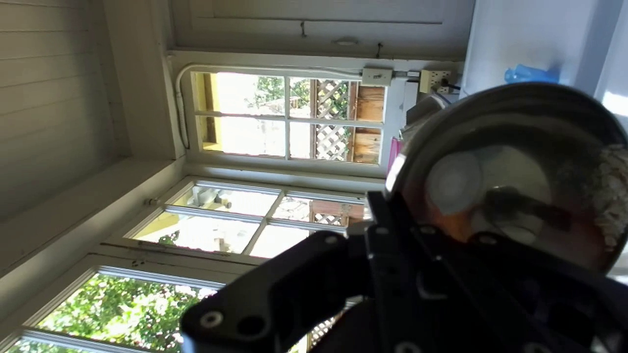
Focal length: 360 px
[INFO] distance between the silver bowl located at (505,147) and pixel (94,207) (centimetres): 127.9
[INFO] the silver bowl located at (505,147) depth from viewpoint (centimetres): 18.4
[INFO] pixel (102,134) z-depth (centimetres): 148.4
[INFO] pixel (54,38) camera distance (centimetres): 123.3
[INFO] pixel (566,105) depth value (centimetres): 15.7
